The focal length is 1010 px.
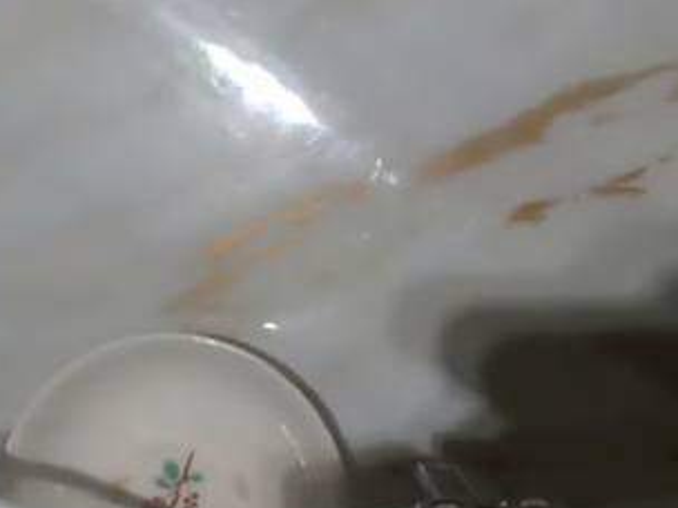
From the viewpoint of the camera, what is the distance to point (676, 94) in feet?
0.983

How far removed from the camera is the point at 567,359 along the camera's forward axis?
0.303 m

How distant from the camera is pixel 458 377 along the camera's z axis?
0.303m

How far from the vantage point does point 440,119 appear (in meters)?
0.300

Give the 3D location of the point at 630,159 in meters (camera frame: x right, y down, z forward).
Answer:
(0.085, -0.028, 0.301)

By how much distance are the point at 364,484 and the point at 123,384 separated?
78mm

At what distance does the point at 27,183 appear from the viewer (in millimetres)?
301

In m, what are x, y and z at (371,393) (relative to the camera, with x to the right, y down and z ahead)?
(0.010, 0.042, 0.303)

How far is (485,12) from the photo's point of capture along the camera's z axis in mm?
299

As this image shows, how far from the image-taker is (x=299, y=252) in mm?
302

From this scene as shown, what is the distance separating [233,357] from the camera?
0.956ft

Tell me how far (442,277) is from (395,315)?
0.018m

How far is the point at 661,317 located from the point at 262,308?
11.7 cm

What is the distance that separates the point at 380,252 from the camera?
302 mm

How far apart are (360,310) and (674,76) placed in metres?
0.114

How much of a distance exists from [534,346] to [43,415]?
146mm

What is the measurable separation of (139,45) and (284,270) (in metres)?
0.080

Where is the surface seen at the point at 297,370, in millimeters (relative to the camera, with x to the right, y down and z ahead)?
(-12, 35, 303)
